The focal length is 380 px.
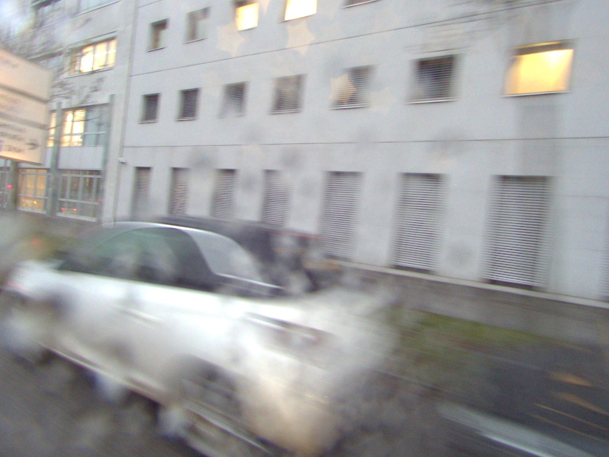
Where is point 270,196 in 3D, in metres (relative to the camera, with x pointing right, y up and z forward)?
(-1.36, 1.21, 14.80)

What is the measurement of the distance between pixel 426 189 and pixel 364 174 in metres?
2.06

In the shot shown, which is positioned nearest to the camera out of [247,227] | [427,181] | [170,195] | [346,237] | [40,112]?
[40,112]

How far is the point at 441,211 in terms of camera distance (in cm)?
1153

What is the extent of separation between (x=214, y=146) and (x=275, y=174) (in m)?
3.40

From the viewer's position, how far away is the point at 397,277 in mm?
11491

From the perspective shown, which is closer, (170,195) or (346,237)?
(346,237)

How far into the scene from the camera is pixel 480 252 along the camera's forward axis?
1072cm

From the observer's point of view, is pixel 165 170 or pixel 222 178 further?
pixel 165 170

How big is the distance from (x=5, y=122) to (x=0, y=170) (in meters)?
23.0

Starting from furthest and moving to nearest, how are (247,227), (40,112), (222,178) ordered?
1. (222,178)
2. (247,227)
3. (40,112)

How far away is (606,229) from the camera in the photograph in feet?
30.8

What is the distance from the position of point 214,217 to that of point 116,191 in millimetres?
6879

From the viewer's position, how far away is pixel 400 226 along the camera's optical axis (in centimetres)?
1210

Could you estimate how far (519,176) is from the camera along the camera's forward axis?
1053 centimetres

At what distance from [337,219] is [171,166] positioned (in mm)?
8786

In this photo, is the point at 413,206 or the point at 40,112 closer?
the point at 40,112

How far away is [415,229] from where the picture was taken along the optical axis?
11.9 m

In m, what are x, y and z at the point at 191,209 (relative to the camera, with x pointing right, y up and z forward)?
(-5.04, 0.82, 16.62)

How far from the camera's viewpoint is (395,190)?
12.1 metres

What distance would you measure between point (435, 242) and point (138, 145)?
14.9m

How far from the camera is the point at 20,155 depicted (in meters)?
9.59

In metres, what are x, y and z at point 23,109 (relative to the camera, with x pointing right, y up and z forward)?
(-7.20, 2.91, 9.53)
